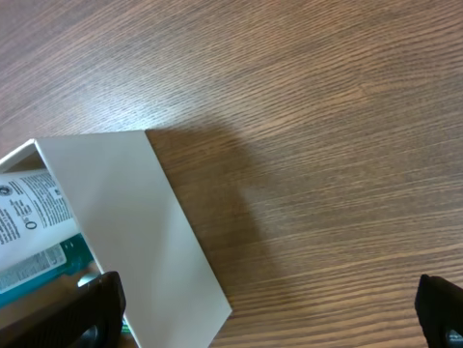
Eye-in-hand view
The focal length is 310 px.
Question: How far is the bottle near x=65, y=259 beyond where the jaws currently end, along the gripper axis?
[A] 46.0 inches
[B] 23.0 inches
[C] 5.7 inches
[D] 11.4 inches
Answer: [C] 5.7 inches

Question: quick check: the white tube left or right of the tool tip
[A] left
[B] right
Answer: [A] left

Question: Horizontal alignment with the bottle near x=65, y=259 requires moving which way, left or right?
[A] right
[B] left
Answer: [B] left

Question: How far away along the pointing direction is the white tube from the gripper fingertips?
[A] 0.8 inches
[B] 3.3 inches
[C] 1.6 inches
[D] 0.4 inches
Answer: [B] 3.3 inches

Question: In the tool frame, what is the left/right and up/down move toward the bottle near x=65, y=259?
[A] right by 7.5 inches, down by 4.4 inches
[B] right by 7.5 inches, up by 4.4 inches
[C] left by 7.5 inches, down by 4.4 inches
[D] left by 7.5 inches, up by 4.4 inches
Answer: [C] left by 7.5 inches, down by 4.4 inches

